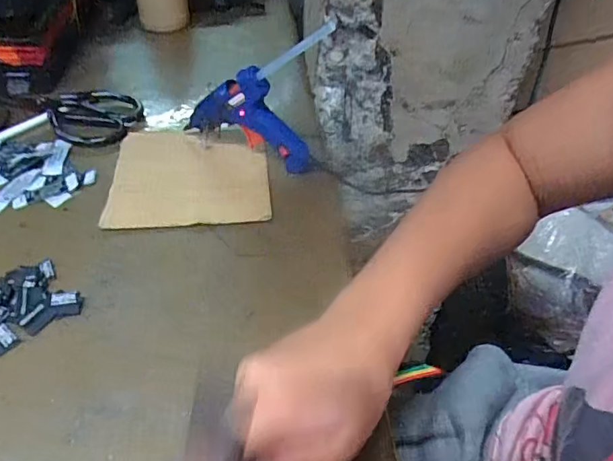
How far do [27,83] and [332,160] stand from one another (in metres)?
0.399

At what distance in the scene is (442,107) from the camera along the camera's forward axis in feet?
1.852

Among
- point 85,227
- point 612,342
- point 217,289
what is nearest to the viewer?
point 612,342

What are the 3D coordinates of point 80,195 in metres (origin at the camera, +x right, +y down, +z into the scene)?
(-0.224, -0.035, 0.482)

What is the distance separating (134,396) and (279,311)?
12.2cm

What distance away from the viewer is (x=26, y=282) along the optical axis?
1.245ft

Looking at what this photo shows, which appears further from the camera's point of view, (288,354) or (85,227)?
(85,227)

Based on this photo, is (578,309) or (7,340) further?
(578,309)

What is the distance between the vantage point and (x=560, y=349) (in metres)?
0.742

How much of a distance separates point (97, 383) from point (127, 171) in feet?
0.795

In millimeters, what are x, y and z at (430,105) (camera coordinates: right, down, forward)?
(133, -134, 561)

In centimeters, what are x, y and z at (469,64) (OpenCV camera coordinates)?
(16.4, -16.7, 53.2)

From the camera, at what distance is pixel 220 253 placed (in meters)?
0.430

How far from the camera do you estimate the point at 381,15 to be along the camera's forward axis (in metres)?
0.500

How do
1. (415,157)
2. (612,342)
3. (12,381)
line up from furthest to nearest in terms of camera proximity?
(415,157)
(12,381)
(612,342)

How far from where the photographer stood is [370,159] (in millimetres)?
604

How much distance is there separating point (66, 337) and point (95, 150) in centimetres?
24.8

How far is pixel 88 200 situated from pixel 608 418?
44.5 centimetres

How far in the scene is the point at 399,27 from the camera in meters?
0.504

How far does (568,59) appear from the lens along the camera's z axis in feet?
2.213

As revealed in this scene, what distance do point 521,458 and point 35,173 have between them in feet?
1.665

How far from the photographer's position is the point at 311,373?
23.3 centimetres

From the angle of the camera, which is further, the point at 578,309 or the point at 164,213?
the point at 578,309
